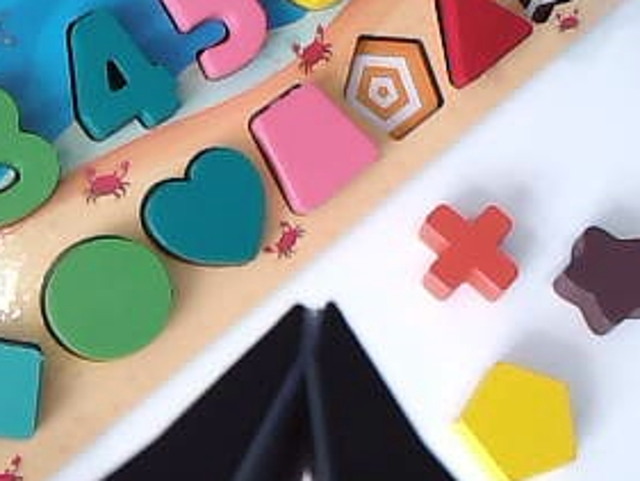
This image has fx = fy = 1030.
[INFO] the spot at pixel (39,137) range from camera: 29.2 cm.
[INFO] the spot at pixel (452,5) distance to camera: 34.2 cm.
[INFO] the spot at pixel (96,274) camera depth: 29.1 cm.
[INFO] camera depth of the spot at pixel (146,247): 29.5 cm.
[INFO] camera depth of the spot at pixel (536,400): 30.6 cm.
